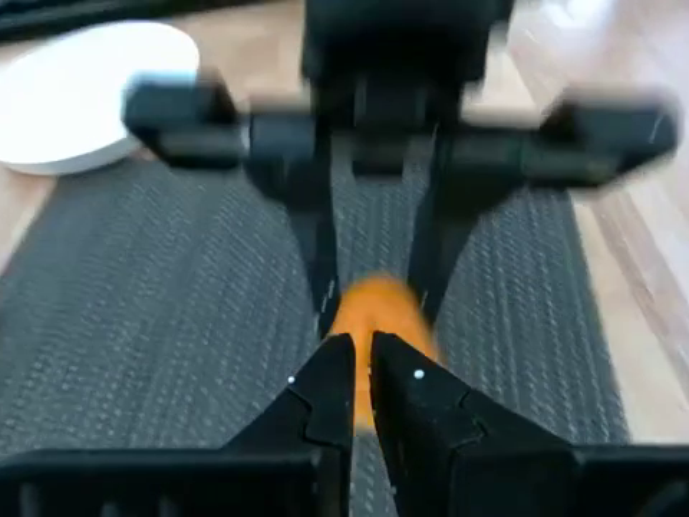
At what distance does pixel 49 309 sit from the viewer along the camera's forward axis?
270 mm

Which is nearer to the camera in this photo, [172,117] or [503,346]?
[172,117]

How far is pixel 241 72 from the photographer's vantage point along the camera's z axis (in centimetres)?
40.2

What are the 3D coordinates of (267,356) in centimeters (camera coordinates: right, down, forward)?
(-4.0, 5.1, 24.0)

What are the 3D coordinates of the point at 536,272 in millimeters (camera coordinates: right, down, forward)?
(103, 7, 258)

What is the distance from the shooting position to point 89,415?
0.228 m

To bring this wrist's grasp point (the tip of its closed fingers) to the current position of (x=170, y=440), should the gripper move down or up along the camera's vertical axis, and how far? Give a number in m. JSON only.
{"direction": "down", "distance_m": 0.067}

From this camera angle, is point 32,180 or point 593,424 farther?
point 32,180

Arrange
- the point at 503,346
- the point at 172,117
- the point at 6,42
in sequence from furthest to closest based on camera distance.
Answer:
the point at 6,42, the point at 503,346, the point at 172,117

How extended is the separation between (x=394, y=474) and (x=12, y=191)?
375 mm

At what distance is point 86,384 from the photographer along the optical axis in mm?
238

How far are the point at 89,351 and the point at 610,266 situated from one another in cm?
28.9

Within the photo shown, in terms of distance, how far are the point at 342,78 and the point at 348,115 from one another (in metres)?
0.013

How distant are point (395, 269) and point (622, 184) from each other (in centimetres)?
14.9

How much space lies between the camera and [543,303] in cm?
24.6

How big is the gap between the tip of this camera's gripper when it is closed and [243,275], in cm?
17.5

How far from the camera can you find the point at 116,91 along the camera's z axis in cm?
38.9

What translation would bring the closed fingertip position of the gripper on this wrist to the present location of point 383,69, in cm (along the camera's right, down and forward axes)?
(1.0, -8.0, 3.9)

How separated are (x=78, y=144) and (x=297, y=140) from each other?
284mm

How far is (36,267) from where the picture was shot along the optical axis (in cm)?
29.0

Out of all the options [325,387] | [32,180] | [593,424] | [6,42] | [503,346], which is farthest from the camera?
[6,42]

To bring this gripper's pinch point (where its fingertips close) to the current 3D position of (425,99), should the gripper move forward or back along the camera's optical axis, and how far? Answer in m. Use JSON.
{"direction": "forward", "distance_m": 0.046}

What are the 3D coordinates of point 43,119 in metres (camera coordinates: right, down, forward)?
(-0.253, -0.117, 0.373)

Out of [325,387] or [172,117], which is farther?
[172,117]

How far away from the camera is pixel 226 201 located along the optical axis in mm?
311

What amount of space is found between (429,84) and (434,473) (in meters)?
0.124

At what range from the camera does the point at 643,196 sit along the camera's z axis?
0.929 ft
